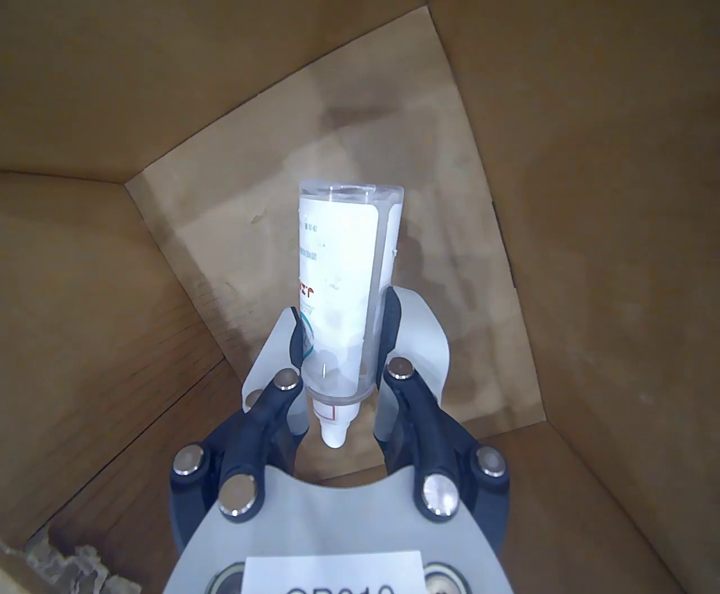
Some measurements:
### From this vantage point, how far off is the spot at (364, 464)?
23.0 centimeters.

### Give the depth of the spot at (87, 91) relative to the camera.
9.2 centimeters.

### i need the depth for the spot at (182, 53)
9.9 centimeters.

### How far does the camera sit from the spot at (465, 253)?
17.5 centimeters.

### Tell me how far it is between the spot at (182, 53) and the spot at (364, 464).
28.5 centimeters.

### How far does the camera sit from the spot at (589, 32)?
6.0 centimeters.

